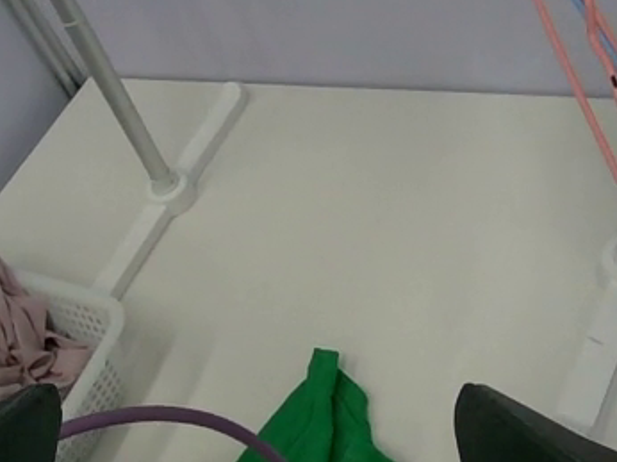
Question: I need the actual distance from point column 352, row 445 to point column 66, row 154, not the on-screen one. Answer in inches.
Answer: 24.8 inches

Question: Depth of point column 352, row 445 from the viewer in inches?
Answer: 22.4 inches

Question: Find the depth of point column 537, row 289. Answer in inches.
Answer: 25.4 inches

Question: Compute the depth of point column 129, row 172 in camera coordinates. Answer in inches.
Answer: 36.2 inches

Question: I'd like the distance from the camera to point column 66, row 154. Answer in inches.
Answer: 38.7 inches

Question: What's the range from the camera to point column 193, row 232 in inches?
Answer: 32.0 inches

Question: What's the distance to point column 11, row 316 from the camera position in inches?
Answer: 25.1 inches

